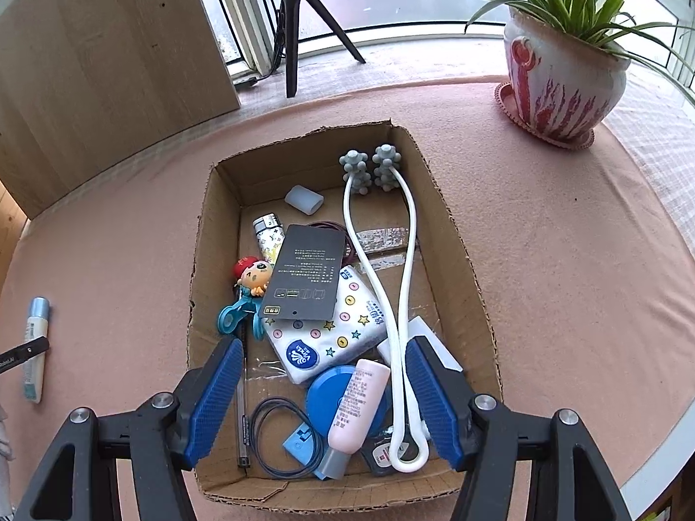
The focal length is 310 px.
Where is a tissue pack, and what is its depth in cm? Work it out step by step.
Position in the image: (331, 333)
Endpoints: (276, 353), (376, 299)
Span in pixels = √((376 − 276)² + (353 − 299)²) = 114 px
Physical span ≈ 7.2 cm
Distance = focal length × physical span / span in pixels = 310 × 7.2 / 114 = 19.6 cm
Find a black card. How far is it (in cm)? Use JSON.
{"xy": [303, 279], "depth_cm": 20.5}
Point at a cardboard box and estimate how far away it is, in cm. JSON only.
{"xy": [203, 275], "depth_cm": 19.9}
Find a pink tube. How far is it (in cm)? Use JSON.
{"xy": [356, 407], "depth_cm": 14.8}
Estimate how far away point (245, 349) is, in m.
0.214
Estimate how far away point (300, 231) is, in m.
0.234
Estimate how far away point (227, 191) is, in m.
0.261
